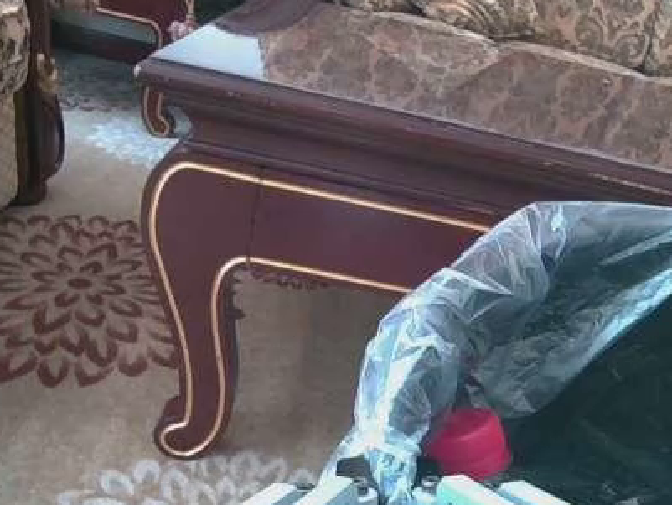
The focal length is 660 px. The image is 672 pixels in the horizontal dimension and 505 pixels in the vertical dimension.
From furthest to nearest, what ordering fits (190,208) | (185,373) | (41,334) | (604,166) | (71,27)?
(71,27), (41,334), (185,373), (190,208), (604,166)

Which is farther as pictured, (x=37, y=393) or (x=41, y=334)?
(x=41, y=334)

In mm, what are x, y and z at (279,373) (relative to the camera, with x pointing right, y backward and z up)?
(-94, -1076, -199)

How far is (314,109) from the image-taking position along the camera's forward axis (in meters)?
0.625

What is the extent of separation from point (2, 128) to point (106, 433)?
653 mm

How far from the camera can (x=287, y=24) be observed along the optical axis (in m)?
0.986

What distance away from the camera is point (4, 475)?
782mm

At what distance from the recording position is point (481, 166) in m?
0.652

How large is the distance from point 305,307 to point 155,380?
0.370 m

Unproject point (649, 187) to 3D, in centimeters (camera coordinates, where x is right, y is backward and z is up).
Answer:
(30.2, -63.5, 6.2)

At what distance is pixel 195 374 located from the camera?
0.809 m

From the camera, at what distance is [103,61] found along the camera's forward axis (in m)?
2.594

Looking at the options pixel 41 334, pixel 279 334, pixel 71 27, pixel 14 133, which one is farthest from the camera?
pixel 71 27

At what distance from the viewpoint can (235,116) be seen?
65.0cm

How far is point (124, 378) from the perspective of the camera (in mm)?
987

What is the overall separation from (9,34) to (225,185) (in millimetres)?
585

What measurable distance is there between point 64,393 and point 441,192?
0.611 meters

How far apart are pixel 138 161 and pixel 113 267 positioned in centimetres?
57.6

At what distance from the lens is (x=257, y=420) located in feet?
3.158

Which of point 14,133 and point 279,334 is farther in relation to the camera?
point 14,133

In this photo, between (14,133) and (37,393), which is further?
(14,133)

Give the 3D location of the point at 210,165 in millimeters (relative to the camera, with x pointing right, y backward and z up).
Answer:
(-128, -689, 88)

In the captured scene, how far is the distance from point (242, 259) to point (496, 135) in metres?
0.299
